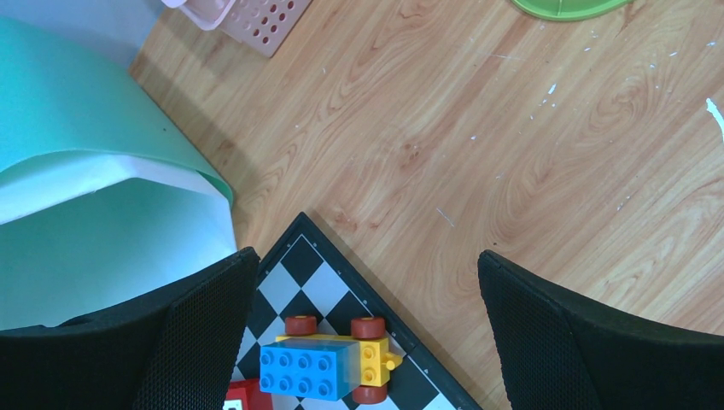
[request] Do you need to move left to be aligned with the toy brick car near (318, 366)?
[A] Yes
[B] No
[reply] A
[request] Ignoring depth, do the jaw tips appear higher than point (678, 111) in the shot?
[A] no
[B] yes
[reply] A
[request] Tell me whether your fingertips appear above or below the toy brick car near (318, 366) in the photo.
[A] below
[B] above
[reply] B
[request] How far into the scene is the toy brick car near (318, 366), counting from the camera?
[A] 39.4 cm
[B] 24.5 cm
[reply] B
